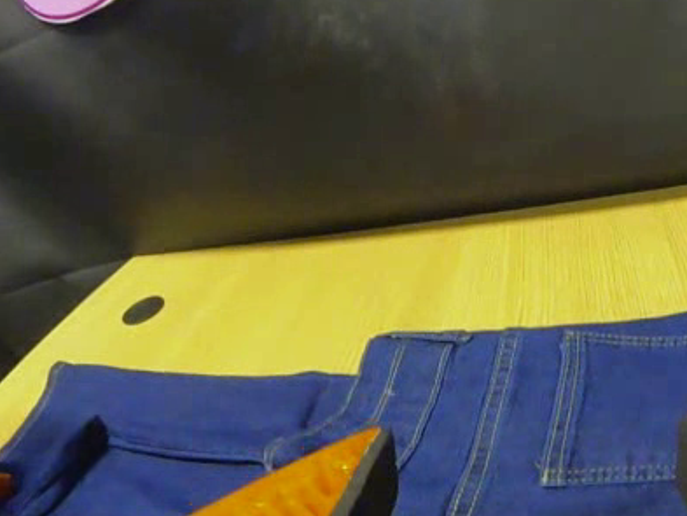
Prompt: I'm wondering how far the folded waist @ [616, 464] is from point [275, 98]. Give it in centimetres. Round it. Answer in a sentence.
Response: The distance separating point [275, 98] and the folded waist @ [616, 464] is roughly 46 cm.

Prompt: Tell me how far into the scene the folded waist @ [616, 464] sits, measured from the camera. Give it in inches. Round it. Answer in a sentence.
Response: The estimated depth of the folded waist @ [616, 464] from the camera is 10 in.

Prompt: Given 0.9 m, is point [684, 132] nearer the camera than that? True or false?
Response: true

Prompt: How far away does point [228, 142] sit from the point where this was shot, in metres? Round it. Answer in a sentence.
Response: Relative to the camera, point [228, 142] sits at a depth of 0.59 m.

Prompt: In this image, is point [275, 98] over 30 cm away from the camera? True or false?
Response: true

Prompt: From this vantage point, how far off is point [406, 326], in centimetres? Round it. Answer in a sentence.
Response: Point [406, 326] is at a depth of 46 cm.

